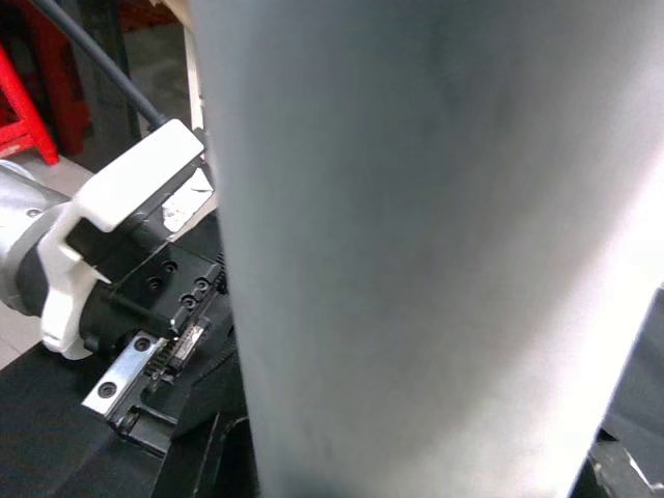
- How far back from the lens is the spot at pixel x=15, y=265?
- Approx. 188 mm.
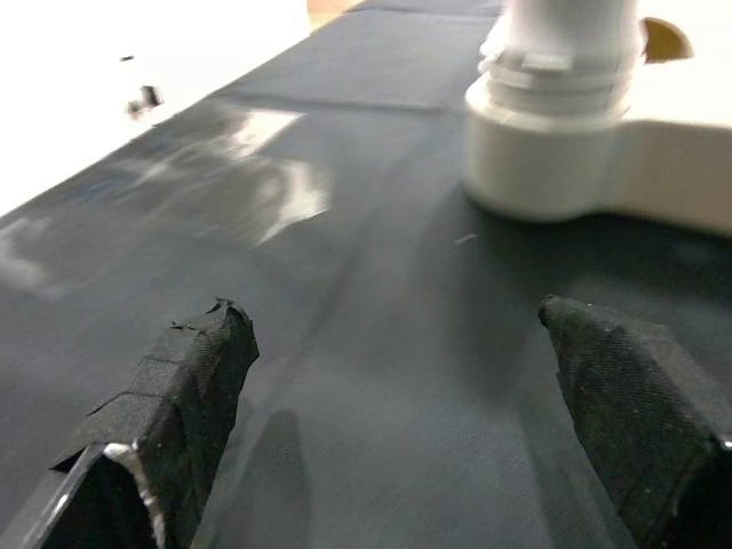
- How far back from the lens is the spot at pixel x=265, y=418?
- Approx. 120 mm.
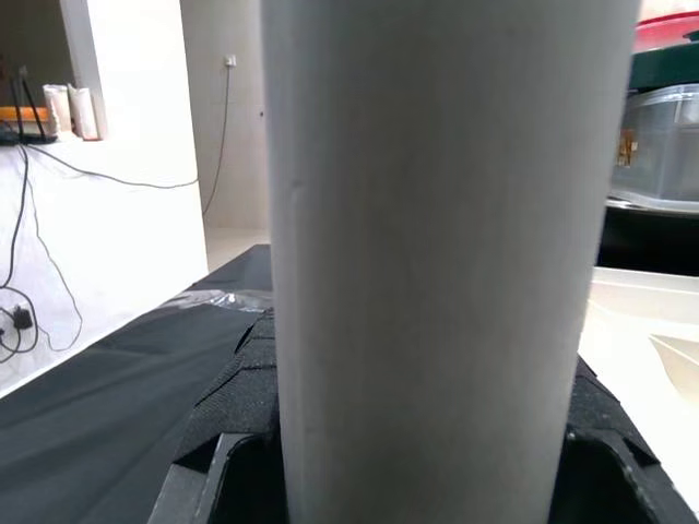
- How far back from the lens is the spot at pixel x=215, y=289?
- Approx. 526 mm.
